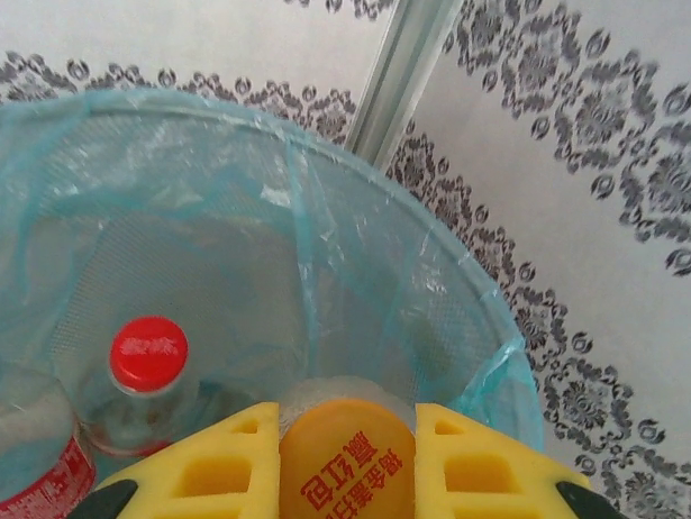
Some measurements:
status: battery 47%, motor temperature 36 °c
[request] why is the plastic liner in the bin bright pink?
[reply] it's not pink, it's light blue
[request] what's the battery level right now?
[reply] the battery is at 47%.
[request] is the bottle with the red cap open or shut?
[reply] it's shut, with its cap on.
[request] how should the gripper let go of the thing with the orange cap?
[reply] lower it gently, then release
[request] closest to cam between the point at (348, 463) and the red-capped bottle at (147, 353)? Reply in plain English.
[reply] Closer: the point at (348, 463)
